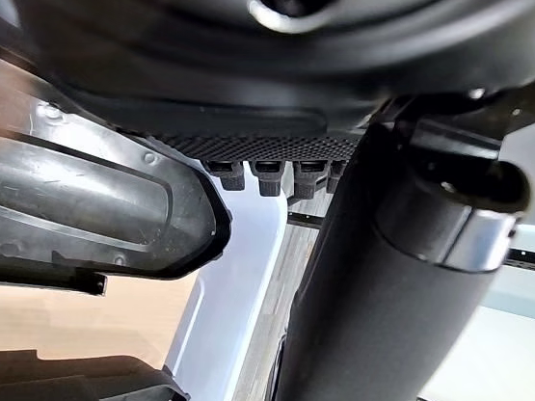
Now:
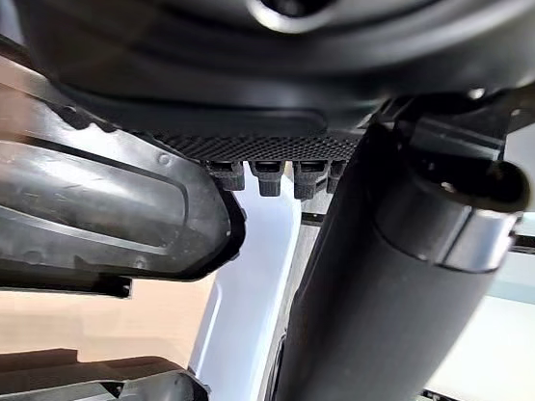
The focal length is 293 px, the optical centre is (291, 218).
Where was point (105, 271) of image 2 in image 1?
[83, 266]
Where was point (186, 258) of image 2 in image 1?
[167, 256]
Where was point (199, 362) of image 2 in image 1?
[176, 360]
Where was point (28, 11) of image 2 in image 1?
on the gripper
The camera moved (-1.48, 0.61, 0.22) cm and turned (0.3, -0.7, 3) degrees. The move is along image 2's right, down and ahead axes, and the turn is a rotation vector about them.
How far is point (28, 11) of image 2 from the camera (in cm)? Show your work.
In image 1: it moves with the camera, so can't triangulate
Depth by eye ≈ 4.5 cm
